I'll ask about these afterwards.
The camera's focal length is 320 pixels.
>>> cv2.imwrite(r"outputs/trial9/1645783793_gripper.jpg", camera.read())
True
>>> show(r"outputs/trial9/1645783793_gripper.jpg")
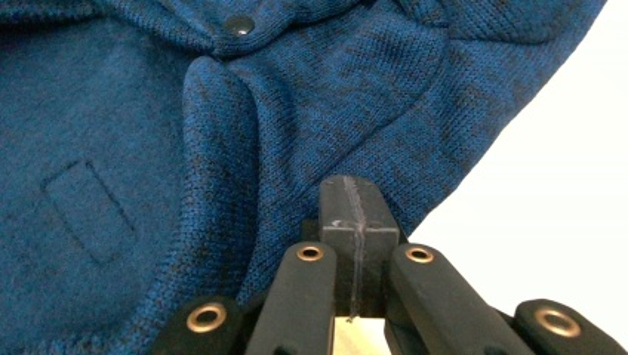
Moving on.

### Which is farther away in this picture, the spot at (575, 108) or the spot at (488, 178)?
spot at (575, 108)

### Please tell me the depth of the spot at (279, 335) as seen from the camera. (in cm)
5.1

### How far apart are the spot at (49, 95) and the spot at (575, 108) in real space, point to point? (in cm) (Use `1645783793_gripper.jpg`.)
22.1

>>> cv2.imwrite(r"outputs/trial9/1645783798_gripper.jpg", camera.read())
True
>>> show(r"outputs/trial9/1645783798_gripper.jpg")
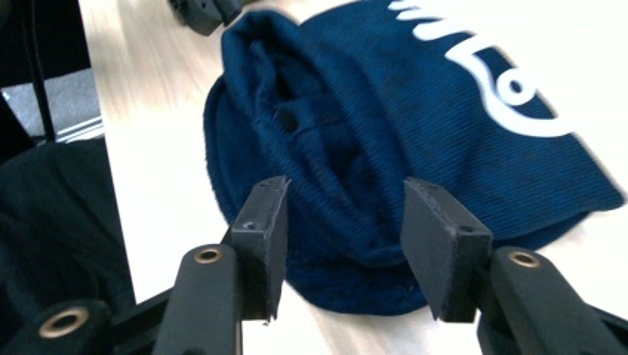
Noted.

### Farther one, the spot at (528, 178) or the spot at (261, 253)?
spot at (528, 178)

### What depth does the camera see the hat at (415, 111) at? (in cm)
15.4

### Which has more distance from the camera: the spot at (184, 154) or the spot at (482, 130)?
spot at (184, 154)

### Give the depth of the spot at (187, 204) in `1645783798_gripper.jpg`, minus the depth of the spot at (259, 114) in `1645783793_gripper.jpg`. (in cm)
8.9

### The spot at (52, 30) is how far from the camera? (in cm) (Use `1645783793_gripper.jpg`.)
15.5

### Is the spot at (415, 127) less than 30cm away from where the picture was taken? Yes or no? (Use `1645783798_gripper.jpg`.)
yes

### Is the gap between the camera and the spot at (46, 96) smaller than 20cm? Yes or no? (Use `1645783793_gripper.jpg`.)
yes

